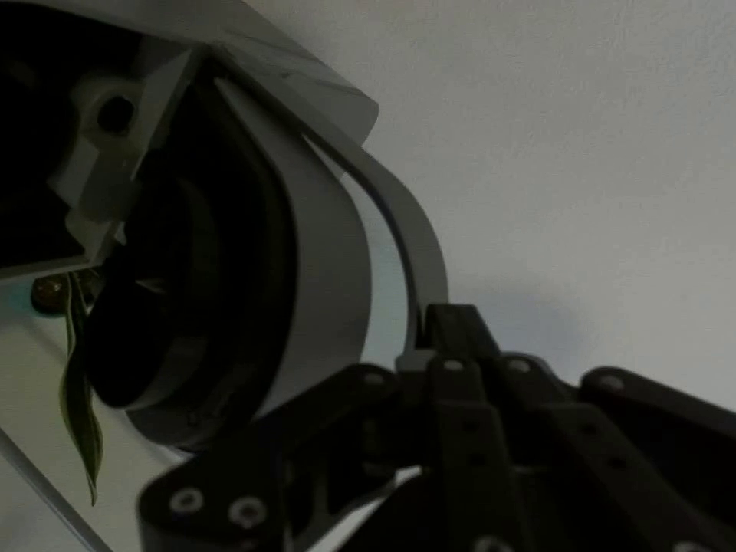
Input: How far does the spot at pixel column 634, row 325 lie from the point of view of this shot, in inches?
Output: I'd say 25.8 inches.
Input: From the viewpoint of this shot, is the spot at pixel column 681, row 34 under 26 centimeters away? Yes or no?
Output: no
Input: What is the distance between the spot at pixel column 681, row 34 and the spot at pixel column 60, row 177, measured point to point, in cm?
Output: Estimated: 59.7 centimeters.
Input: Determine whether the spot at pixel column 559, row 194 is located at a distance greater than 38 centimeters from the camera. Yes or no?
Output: yes
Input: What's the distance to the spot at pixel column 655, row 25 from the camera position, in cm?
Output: I'd say 58.1 centimeters.
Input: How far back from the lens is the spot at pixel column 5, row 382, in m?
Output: The spot at pixel column 5, row 382 sits about 1.093 meters away.
